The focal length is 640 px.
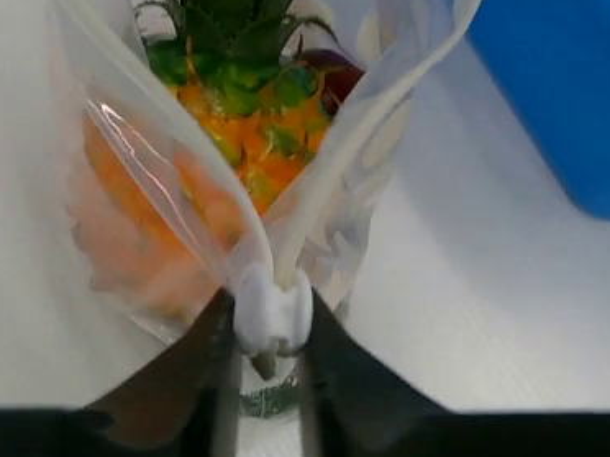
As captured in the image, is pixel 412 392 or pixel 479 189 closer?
pixel 412 392

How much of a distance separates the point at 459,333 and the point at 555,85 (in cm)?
15.0

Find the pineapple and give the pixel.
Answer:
(238, 112)

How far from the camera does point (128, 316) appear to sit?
0.312 metres

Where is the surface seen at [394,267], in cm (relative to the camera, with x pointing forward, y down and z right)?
(35.9, 2.2, 4.9)

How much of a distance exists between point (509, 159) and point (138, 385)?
35.5cm

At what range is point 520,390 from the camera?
34.6cm

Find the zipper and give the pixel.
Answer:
(364, 136)

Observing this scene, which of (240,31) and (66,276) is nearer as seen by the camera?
(240,31)

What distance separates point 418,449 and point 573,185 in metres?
0.379

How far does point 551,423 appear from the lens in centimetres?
3.4

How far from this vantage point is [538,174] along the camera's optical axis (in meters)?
0.404

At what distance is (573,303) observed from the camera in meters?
0.372

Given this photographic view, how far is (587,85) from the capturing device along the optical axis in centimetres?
33.8

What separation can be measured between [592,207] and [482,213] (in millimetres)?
64

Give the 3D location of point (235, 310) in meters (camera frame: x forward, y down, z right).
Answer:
(0.129, 0.017, -0.014)

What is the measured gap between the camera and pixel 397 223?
0.371m

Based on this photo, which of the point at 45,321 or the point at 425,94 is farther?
the point at 425,94

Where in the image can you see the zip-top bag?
(123,202)

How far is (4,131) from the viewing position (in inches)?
13.57
